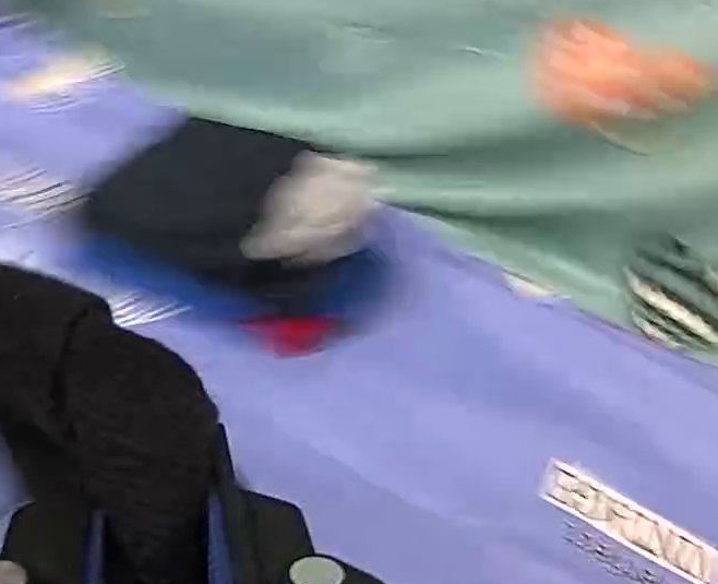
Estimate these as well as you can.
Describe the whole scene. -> A blurry view shows a dark, folded-looking item with a pale grey patch and blue and red edges, resting on a periwinkle surface with some printing on it. Behind it is a green fabric with an orange shape and a black-and-white striped shape. Black gripper parts show at the lower left.
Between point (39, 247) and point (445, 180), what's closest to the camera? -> point (39, 247)
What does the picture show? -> It shows a blurred dark item with a pale patch lying on a periwinkle surface beside a green printed fabric, with black gripper parts in front.
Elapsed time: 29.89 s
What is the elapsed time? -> The elapsed time is 29.89 s.
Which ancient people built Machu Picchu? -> Machu Picchu was built by the Inca.
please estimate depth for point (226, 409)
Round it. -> approx. 46 centimetres
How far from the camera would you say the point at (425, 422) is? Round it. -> approx. 49 centimetres
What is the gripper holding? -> Nothing that can be clearly seen.
